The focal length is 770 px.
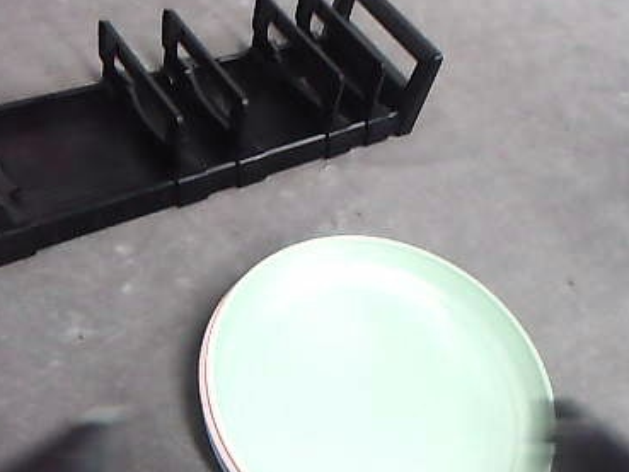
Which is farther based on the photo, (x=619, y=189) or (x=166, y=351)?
(x=619, y=189)

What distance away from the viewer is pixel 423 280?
51.1 centimetres

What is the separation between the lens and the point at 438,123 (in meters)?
0.666

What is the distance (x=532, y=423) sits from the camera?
46.1 cm

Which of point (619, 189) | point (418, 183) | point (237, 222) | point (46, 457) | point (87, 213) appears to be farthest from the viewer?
point (619, 189)

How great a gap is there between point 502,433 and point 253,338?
15.9cm

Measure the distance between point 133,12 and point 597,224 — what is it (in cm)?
42.5

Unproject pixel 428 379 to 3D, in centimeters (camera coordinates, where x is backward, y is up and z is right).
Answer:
(-48.0, -8.9, 7.1)

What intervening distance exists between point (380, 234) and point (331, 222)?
1.48 inches

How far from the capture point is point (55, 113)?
0.548 metres

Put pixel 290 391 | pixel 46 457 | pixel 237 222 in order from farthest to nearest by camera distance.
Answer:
pixel 237 222 > pixel 290 391 > pixel 46 457

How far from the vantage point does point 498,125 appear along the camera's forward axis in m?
0.685

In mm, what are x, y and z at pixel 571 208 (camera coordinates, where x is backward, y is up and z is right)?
(-635, 22, 212)

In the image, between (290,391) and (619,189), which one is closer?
(290,391)

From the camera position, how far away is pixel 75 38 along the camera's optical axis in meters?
0.622

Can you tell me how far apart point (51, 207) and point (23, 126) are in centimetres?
7.3

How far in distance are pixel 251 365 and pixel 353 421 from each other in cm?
6.8

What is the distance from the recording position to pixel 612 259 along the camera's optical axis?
606 millimetres

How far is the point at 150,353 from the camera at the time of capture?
45.5 cm

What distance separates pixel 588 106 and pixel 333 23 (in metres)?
0.284

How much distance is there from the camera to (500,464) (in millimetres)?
444

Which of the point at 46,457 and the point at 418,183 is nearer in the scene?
the point at 46,457

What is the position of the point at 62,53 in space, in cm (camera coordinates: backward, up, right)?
(-60.5, 14.1, -19.5)
